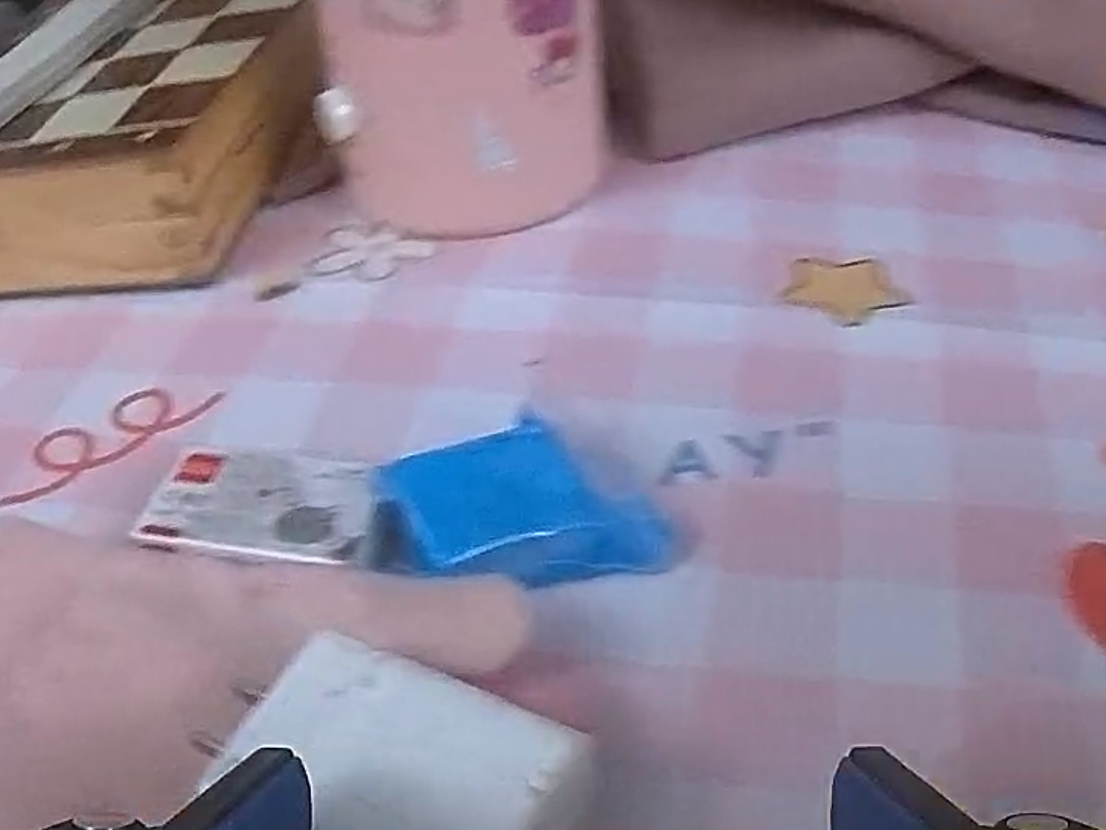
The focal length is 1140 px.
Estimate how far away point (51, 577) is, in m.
0.22
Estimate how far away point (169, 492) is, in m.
0.25
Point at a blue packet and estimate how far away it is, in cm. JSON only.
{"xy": [505, 503], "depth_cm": 22.9}
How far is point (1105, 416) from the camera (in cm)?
26.8
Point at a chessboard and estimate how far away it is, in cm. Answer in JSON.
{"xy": [131, 180], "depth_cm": 30.5}
